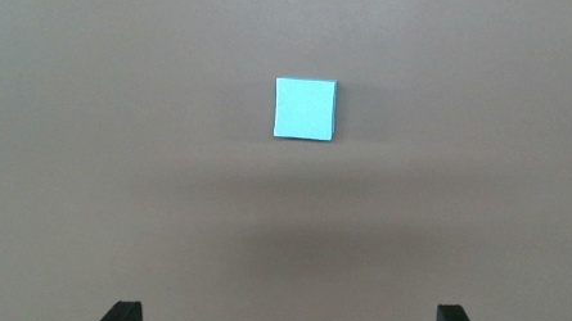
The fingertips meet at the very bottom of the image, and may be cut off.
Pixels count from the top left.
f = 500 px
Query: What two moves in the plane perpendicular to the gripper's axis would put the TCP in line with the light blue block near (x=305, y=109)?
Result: 0.008 m left, 0.048 m up.
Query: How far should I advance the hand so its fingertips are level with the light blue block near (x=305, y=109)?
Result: 0.353 m forward.
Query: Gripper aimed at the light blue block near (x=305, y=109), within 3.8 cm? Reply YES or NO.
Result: NO
